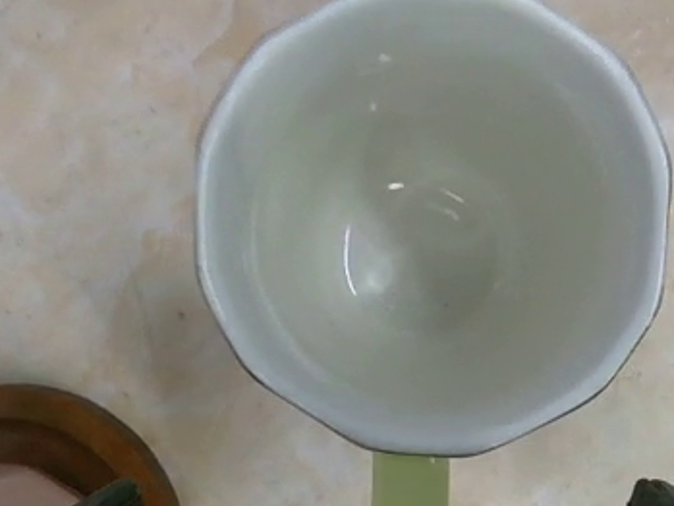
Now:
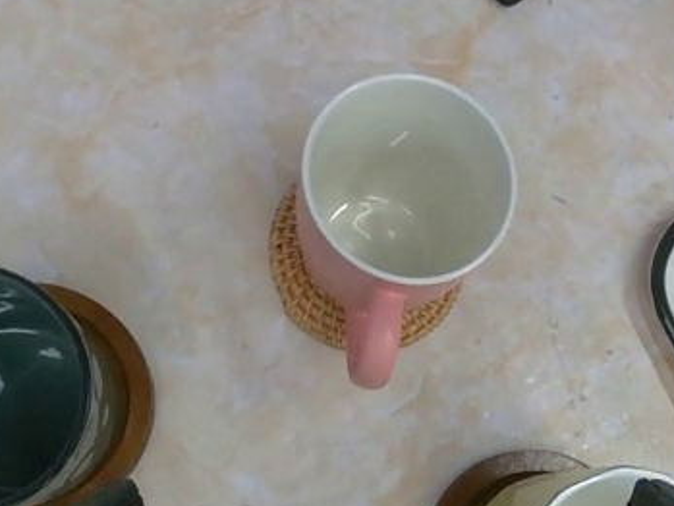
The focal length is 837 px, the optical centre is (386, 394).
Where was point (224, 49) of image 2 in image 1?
out of view
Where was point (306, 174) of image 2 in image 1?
out of view
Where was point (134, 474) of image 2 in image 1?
out of view
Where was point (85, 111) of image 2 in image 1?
out of view
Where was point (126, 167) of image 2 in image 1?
out of view
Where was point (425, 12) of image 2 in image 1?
out of view
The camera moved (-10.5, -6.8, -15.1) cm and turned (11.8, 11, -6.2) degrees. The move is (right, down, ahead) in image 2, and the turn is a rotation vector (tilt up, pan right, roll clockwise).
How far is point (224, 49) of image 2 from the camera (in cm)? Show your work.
Match in image 1: out of view, so can't triangulate
Depth ≈ 41.8 cm
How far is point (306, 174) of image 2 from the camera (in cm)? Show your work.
Match in image 1: out of view, so can't triangulate
Depth ≈ 30.4 cm
